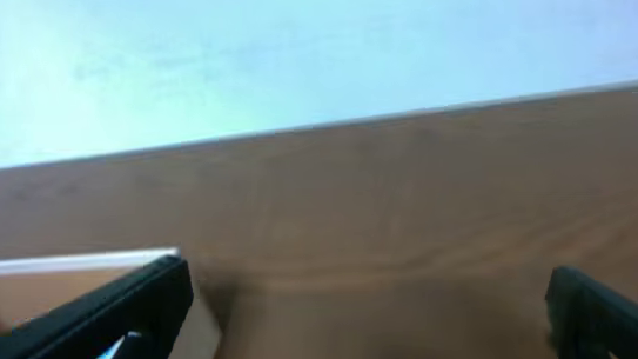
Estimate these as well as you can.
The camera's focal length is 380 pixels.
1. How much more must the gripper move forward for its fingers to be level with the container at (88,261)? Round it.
Around 14 cm forward.
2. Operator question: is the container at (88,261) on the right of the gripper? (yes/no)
no
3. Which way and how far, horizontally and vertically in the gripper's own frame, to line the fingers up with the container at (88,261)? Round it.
The gripper should go 20 cm left and 11 cm down.
